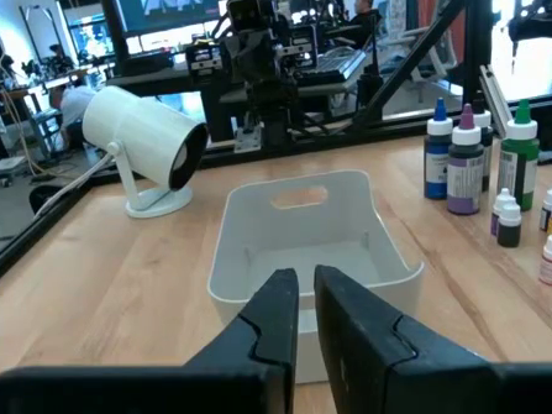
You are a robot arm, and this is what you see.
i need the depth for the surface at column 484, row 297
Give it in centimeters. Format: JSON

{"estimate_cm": 32.9}

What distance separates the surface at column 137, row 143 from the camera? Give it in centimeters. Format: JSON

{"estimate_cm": 53.1}

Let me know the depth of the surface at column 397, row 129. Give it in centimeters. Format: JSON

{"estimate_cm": 74.8}

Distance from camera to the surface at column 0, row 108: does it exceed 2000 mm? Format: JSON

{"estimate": true}

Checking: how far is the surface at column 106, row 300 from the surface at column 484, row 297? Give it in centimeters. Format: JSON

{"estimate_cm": 35.3}

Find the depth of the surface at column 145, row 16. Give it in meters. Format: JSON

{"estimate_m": 1.179}

